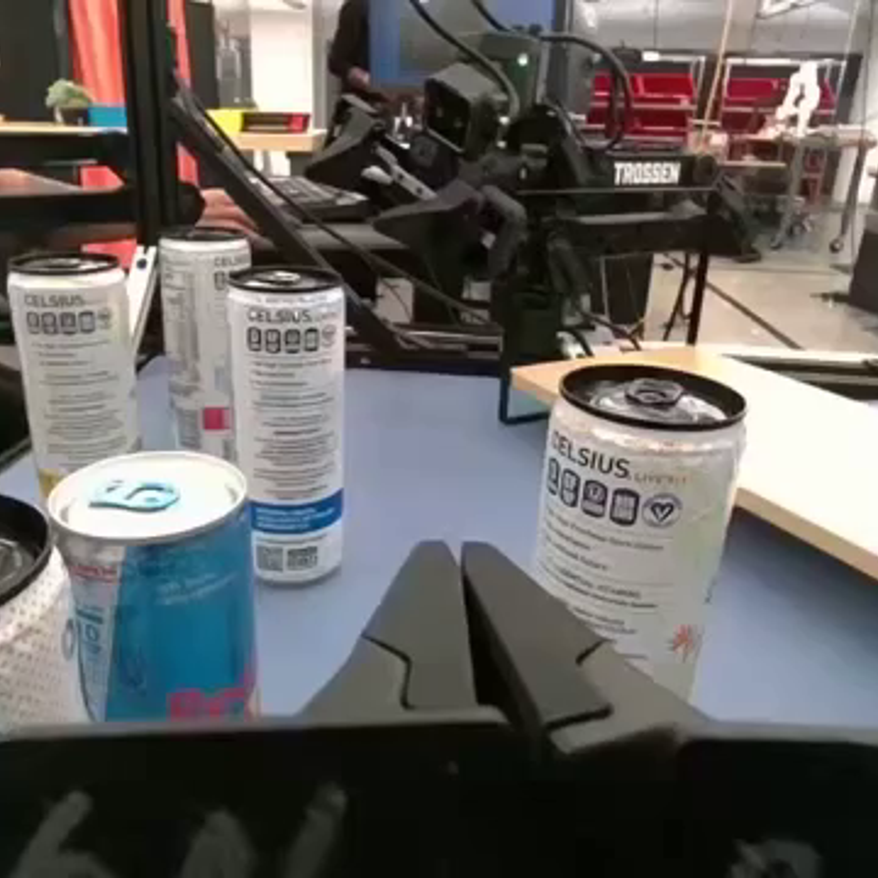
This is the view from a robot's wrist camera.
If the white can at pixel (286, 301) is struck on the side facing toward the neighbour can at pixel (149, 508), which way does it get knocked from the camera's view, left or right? right
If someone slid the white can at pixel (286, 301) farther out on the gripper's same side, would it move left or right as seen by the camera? left
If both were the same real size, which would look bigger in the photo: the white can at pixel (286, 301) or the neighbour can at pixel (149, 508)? the neighbour can
